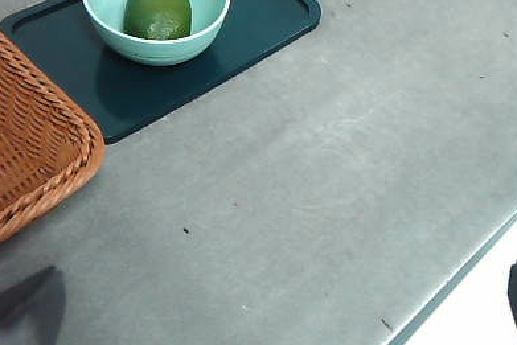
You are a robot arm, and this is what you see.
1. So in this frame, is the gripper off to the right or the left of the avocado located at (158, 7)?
Right
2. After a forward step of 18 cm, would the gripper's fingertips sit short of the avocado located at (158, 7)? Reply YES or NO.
YES
